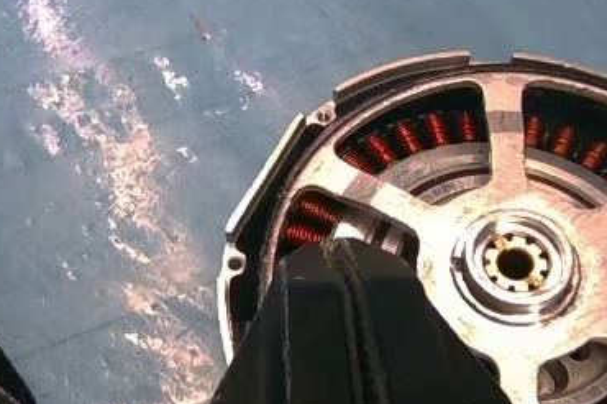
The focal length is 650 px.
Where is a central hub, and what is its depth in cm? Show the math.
Position in the image: (515, 266)
Edge pixels: (453, 268), (576, 268)
Size in the image = 576 - 453 = 123 px
Actual size ~ 2.0 cm
Depth = focal length * actual size / size in the image = 650 * 2.0 / 123 = 10.6 cm
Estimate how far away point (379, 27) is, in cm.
18.3
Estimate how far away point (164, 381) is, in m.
0.133
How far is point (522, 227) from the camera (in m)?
0.114
